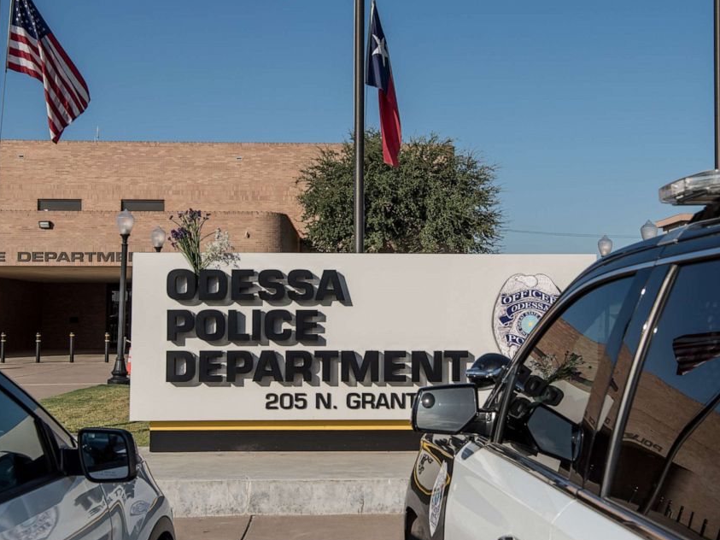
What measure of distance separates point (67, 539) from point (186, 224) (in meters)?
7.41

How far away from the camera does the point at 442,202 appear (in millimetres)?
35835

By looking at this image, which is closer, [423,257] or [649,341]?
[649,341]

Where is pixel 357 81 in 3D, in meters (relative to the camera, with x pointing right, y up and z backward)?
(-0.03, 2.56, -12.45)

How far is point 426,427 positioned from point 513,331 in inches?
276

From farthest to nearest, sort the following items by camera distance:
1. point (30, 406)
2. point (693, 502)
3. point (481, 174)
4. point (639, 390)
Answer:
point (481, 174) > point (30, 406) > point (639, 390) > point (693, 502)

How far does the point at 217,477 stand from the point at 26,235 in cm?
2813

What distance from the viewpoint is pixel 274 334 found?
9883mm

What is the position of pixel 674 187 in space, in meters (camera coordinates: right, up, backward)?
(0.81, 0.21, -2.38)

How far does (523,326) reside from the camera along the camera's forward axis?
32.9 feet

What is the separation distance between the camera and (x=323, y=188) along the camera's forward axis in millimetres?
38393

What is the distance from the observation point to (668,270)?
82.0 inches

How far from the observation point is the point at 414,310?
10.1m

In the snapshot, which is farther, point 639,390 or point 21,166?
point 21,166

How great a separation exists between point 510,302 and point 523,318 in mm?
221

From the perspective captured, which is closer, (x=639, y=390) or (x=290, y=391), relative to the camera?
(x=639, y=390)

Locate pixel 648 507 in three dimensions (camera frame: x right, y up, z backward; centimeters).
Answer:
(58, -48, -187)

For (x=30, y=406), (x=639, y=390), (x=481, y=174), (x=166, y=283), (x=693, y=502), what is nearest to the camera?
(x=693, y=502)

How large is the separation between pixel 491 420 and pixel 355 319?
677 cm

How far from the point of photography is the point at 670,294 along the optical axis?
2.06 metres

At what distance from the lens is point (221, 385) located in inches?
388

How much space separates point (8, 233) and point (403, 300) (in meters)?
27.3

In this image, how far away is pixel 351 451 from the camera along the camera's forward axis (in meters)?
9.93
